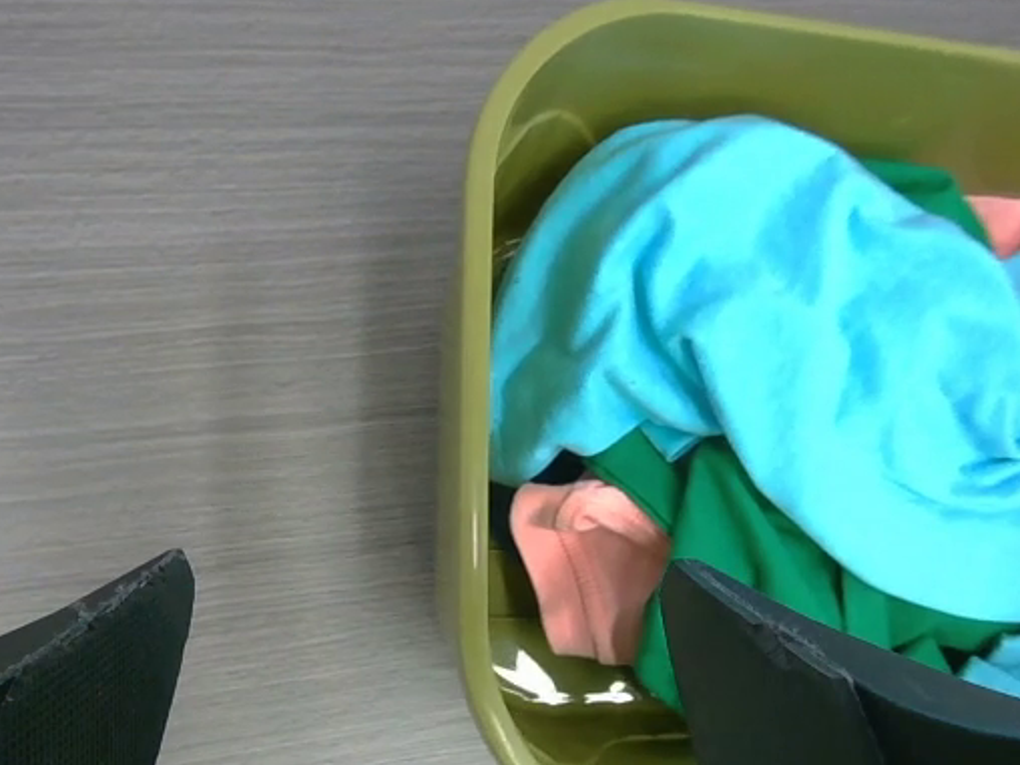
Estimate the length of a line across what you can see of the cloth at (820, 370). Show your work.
Physical size ≈ 12.1 cm
Opposite edges: (780, 508), (877, 181)
Size in the image = √((877 - 780)² + (508 - 181)²) = 341 px
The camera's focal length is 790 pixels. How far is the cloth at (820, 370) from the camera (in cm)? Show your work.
Depth = focal length · physical size / size in the image = 790 · 12.1 / 341 = 28.0 cm
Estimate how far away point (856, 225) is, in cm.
27.6
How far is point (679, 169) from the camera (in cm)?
27.9
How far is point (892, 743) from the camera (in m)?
0.078
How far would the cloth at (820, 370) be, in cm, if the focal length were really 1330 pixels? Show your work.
Depth = focal length · physical size / size in the image = 1330 · 12.1 / 341 = 47.2 cm
